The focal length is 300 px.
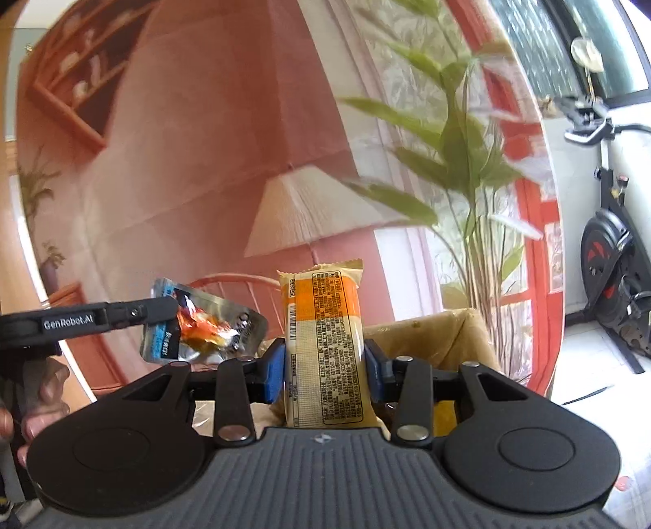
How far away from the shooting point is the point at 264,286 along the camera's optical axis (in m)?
0.54

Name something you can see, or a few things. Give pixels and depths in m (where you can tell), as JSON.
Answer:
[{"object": "silver foil pouch", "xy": [204, 328]}, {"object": "lamp shade", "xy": [309, 212], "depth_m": 0.498}, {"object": "yellow-and-orange snack bar", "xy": [324, 350], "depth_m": 0.124}, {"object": "leafy plant", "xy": [460, 163], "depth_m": 0.461}]

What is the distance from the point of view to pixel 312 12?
40.2 cm

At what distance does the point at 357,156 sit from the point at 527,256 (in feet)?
1.23

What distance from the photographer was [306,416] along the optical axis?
10.7cm

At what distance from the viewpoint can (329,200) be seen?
19.37 inches

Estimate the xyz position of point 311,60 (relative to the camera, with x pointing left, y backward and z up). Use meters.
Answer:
(0.016, -0.429, 0.357)

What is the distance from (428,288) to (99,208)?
2.258 ft

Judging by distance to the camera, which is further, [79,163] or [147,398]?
[79,163]

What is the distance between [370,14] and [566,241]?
1437 millimetres

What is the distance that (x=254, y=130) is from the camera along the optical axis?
466mm

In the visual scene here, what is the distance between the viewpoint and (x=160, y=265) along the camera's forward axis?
0.54 meters

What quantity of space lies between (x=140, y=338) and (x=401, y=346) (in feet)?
1.86

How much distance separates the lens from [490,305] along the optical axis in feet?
1.68

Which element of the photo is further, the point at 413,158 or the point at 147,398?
the point at 413,158

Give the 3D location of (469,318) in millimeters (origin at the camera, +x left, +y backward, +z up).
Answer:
(-162, -304, -53)

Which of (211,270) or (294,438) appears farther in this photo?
(211,270)

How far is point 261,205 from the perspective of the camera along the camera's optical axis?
499 millimetres
